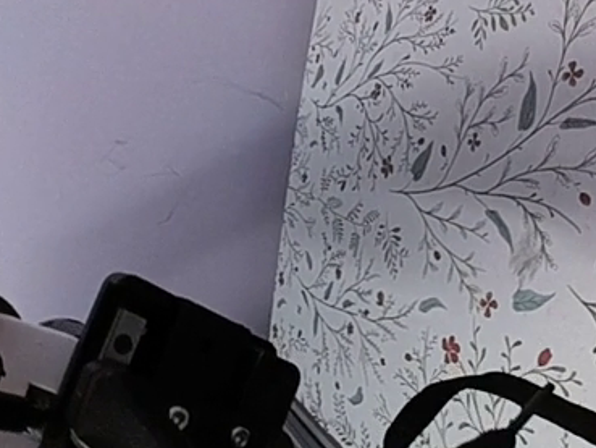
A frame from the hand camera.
farther from camera: the point at (173, 337) than the point at (541, 94)? Nope.
Find the real distance, not the image one, between the point at (511, 162) and the point at (367, 409). 24 cm.
When you look at this picture and think about how far things are from the camera, which would you say is nearer, the point at (37, 262) or the point at (511, 162)? The point at (511, 162).
What is the distance between the camera and the point at (367, 409)? 43 cm.
Which of the point at (482, 204) and the point at (96, 222) is at the greater distance from the camera? The point at (96, 222).
